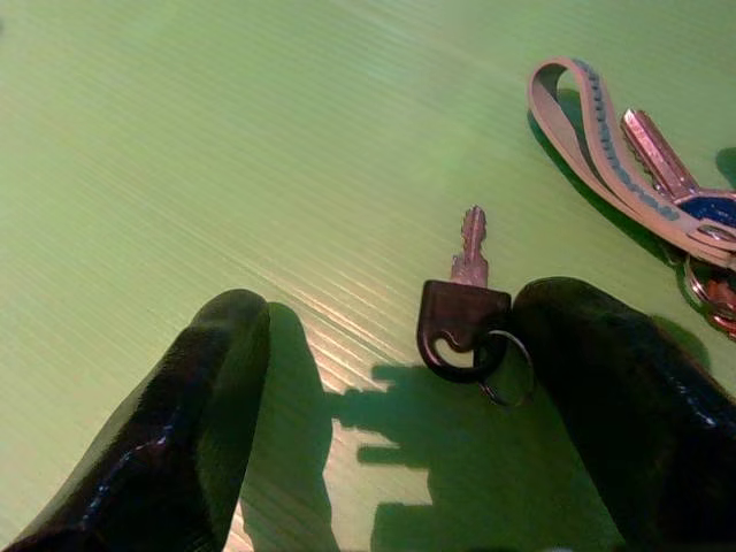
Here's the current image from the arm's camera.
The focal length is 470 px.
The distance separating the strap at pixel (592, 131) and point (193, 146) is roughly 105 millimeters.
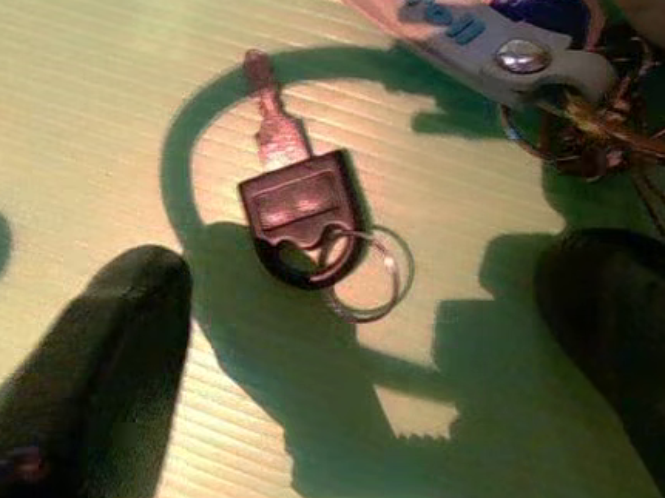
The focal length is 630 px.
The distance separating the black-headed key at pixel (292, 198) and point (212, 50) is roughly 32 millimeters.
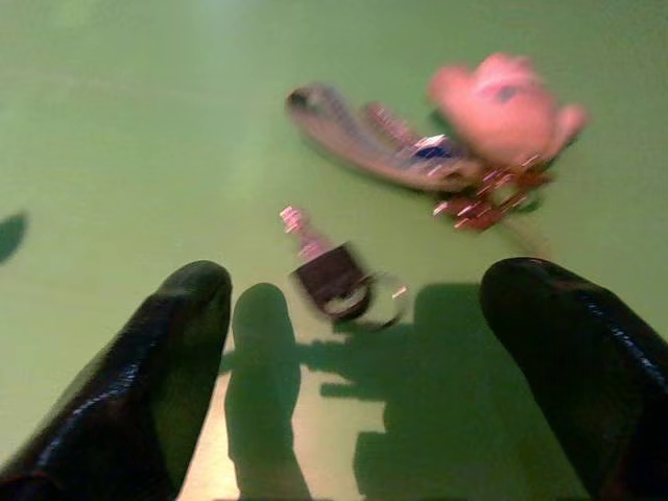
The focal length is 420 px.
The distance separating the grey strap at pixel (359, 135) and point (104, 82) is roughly 104 millimeters.
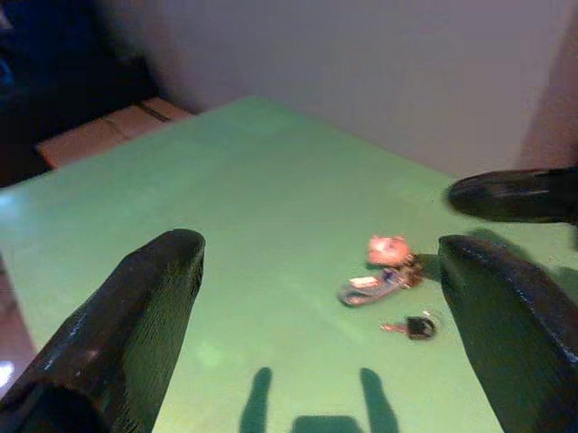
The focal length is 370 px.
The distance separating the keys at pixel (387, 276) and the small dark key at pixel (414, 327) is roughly 53 millimeters.
